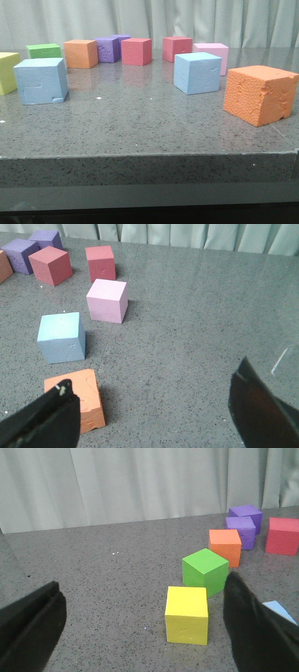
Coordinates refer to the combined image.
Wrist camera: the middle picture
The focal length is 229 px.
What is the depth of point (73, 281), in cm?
55.3
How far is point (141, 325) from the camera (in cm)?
45.8
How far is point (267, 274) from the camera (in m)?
0.60
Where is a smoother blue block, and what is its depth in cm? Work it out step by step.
Location: (62, 337)
Edge pixels: (58, 313), (63, 362)
Size in pixels = sqrt((63 - 58)**2 + (362 - 313)**2) = 49 px
Real size ~ 8.3 cm
Depth = focal length * real size / size in pixels = 229 * 8.3 / 49 = 38.8 cm
